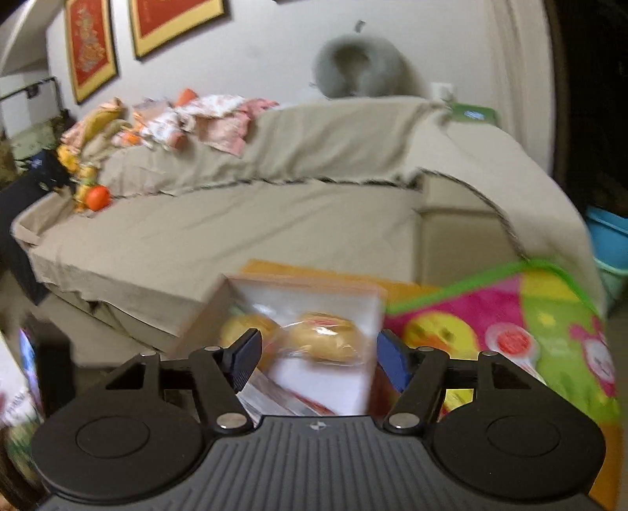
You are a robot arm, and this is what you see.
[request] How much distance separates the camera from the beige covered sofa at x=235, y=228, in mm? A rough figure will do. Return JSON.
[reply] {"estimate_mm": 754}
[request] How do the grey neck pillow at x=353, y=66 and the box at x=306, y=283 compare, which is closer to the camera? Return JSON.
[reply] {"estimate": "box"}
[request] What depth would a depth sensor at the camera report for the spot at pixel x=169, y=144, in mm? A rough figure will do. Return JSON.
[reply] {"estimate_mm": 1030}
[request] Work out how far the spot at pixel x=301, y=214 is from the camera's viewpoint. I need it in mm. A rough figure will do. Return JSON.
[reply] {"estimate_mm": 760}
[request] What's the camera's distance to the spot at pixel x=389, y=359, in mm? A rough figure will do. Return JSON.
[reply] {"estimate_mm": 104}
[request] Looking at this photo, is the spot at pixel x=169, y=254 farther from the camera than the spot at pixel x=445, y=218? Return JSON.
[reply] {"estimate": true}
